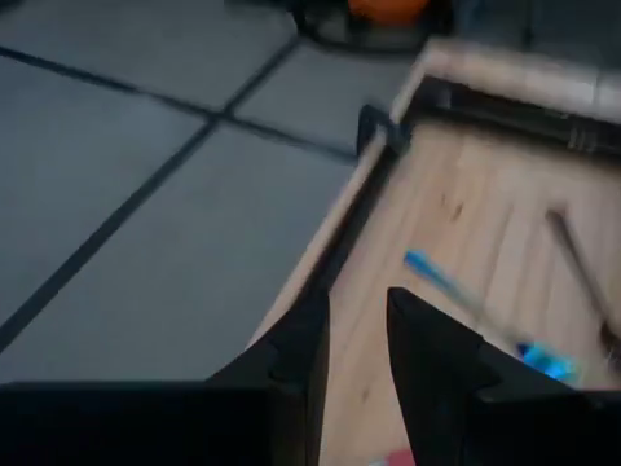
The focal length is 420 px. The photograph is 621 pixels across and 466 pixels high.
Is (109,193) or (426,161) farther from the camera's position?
(109,193)

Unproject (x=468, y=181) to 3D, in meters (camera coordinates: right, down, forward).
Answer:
(0.177, -0.057, 0.459)

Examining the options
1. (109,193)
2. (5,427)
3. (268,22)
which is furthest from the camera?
(268,22)

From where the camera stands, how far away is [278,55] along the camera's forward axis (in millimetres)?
2273

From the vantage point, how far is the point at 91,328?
4.227ft

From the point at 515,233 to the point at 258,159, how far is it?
1.42 meters

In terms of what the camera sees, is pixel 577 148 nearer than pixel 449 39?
Yes

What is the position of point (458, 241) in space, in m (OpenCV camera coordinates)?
(0.147, 0.008, 0.409)

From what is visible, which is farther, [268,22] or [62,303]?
[268,22]

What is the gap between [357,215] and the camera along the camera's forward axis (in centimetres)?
42.0

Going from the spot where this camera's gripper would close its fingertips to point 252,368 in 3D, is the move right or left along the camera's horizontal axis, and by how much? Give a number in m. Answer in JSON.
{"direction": "left", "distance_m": 0.024}

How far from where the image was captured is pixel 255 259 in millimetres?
1419

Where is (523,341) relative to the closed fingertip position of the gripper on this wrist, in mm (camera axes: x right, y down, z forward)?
(164, 71, 233)

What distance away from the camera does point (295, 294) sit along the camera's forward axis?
1.199 feet

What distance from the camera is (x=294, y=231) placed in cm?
148.9

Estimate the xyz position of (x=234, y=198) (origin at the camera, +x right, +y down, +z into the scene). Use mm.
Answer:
(-284, -129, 1601)

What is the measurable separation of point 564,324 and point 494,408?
14.11 inches

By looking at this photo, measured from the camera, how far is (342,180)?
164.0 centimetres

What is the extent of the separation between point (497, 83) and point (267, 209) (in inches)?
42.85

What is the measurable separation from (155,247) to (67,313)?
0.33 m

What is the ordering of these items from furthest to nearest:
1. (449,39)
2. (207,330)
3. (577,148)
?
(449,39)
(207,330)
(577,148)

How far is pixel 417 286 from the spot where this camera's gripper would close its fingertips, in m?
0.28

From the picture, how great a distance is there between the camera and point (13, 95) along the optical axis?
2101 millimetres

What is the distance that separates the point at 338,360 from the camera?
340 mm

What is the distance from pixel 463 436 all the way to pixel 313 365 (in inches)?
1.01

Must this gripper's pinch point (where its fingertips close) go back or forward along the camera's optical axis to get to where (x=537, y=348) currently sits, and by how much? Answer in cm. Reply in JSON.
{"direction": "forward", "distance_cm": 22.5}

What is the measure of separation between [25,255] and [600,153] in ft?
5.48
